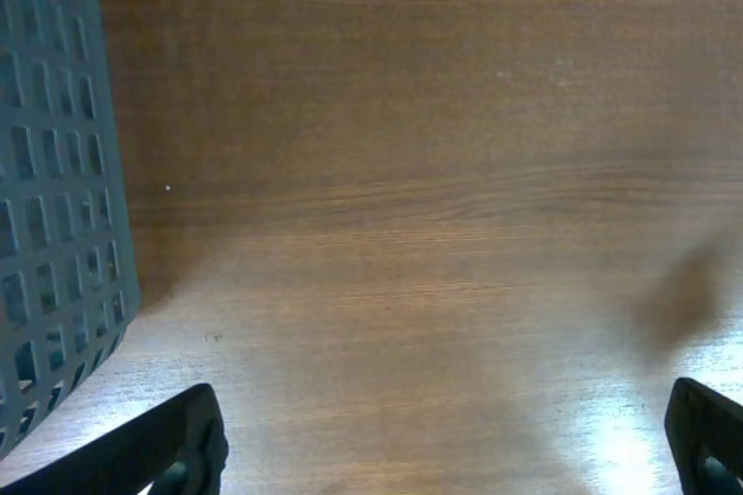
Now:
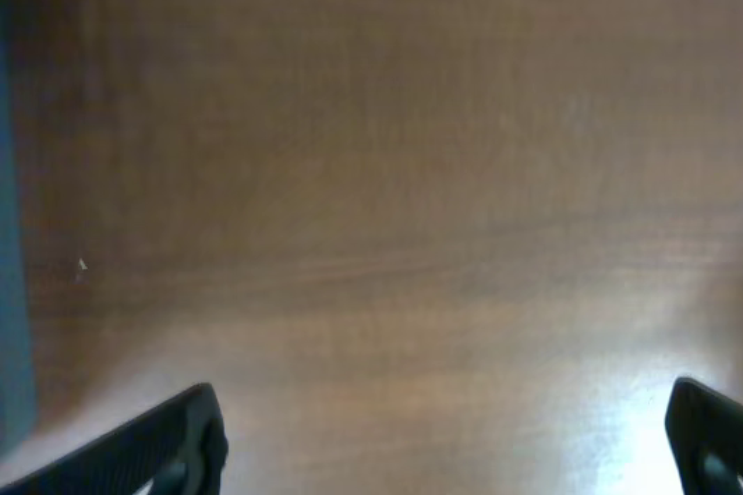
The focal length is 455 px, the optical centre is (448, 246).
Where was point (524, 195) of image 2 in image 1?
[515, 139]
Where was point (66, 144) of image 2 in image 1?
[150, 90]
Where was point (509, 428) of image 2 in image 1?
[496, 324]
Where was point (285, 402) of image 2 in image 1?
[323, 297]
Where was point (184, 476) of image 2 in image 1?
on the gripper
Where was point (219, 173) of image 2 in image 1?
[270, 116]
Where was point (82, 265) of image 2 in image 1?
[167, 187]
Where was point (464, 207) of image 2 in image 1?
[466, 147]
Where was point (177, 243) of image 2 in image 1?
[239, 171]
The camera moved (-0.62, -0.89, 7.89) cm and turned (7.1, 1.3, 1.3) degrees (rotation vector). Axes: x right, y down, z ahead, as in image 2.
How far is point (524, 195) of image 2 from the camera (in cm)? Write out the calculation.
Same point in image 1: (515, 139)
Lens distortion: small
Corrected for the turn = (515, 139) rotated by (-7.1, -1.3, -1.3) degrees = (501, 196)
Disparity in x = 501 - 524 = -23 px
Pixels from centre = 501 - 448 = 53 px
Depth = (focal length * move right - pixels from centre * move ahead) / disparity = (455 * (-0.62) - 53 * 7.89) / (-23) = (-282.1 - 418.17) / (-23) = -700.27 / (-23) = 30.4 cm
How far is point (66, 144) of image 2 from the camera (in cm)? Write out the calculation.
Same point in image 1: (150, 90)
Lens distortion: small
Corrected for the turn = (150, 90) rotated by (-7.1, -1.3, -1.3) degrees = (142, 156)
Disparity in x = 142 - 66 = 76 px
Pixels from centre = 142 - 448 = -306 px
Depth = (focal length * move right - pixels from centre * move ahead) / disparity = (455 * (-0.62) - (-306) * 7.89) / 76 = (-282.1 - (-2414.34)) / 76 = 2132.24 / 76 = 28.1 cm
